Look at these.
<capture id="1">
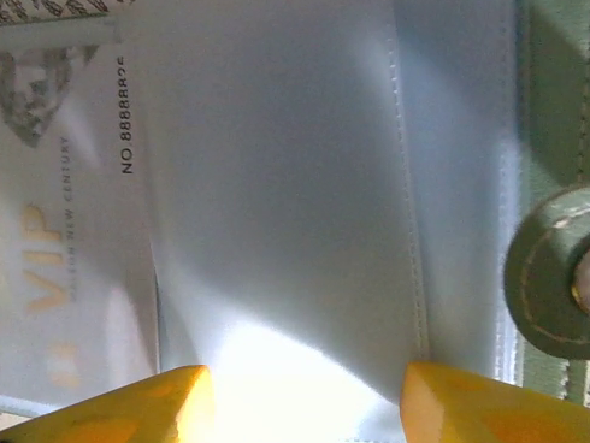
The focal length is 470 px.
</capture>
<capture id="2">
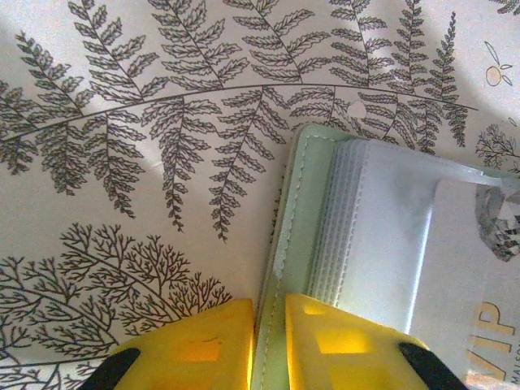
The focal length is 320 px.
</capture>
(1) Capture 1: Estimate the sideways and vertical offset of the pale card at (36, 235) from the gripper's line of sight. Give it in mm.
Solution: Left 65 mm and up 19 mm.
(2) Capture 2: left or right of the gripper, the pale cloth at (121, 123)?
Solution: Left.
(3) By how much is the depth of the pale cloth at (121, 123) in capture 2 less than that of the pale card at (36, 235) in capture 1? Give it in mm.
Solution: 33 mm.
